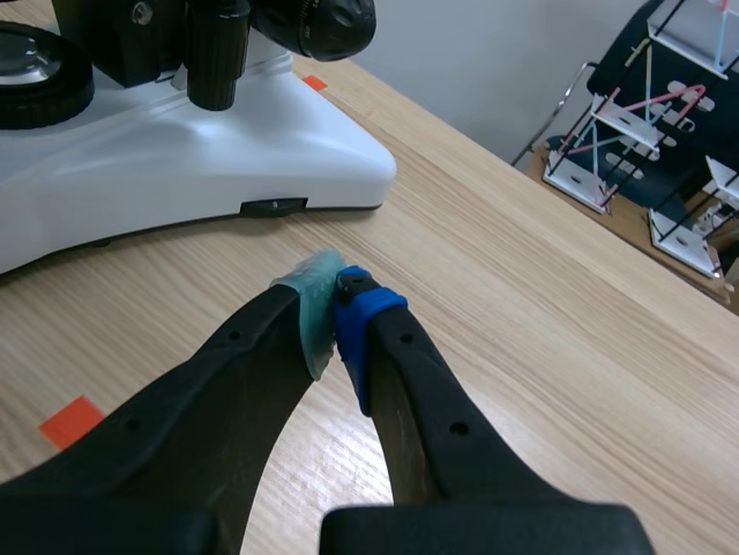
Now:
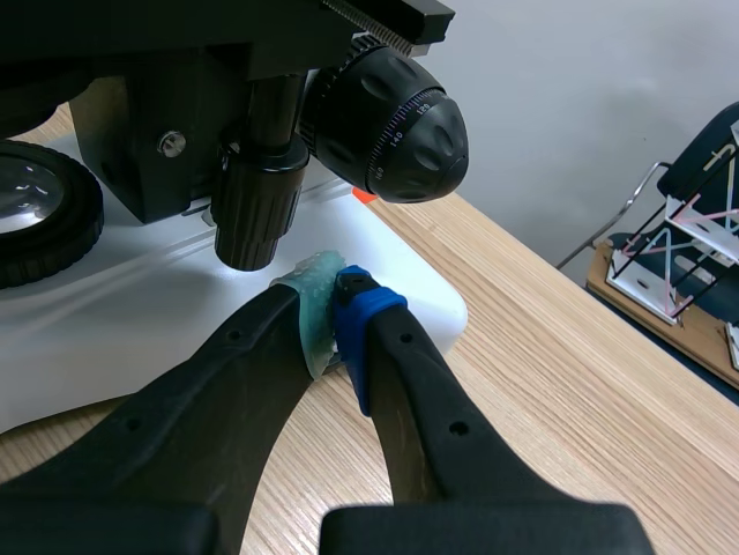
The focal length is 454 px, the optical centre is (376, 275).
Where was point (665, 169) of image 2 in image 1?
[593, 69]
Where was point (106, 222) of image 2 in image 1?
[96, 85]
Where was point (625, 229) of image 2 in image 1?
[559, 131]
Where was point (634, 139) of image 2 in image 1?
[564, 41]
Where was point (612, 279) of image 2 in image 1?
[548, 176]
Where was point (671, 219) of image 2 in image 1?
[595, 113]
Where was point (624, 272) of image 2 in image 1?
[558, 169]
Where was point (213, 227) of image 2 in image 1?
[182, 90]
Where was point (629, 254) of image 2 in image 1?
[563, 153]
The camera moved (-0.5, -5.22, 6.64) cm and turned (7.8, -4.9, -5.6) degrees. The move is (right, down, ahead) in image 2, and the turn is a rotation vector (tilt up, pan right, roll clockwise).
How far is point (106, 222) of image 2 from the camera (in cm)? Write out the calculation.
Same point in image 1: (96, 85)
Lens distortion: small
Corrected for the turn = (96, 85) rotated by (-7.8, 4.9, 5.6) degrees = (173, 139)
Disparity in y = 139 - 222 = -83 px
Pixels from centre = 139 - 275 = -136 px
Depth = (focal length × move down - pixels from centre × move ahead) / disparity = (454 × (-5.22) - (-136) × 6.64) / (-83) = (-2369.88 - (-903.04)) / (-83) = -1466.84 / (-83) = 17.7 cm
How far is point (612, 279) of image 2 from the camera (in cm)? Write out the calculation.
Same point in image 1: (548, 176)
Lens distortion: small
Corrected for the turn = (548, 176) rotated by (-7.8, 4.9, 5.6) degrees = (597, 256)
Disparity in y = 256 - 279 = -23 px
Pixels from centre = 256 - 275 = -19 px
Depth = (focal length × move down - pixels from centre × move ahead) / disparity = (454 × (-5.22) - (-19) × 6.64) / (-23) = (-2369.88 - (-126.16)) / (-23) = -2243.72 / (-23) = 97.6 cm
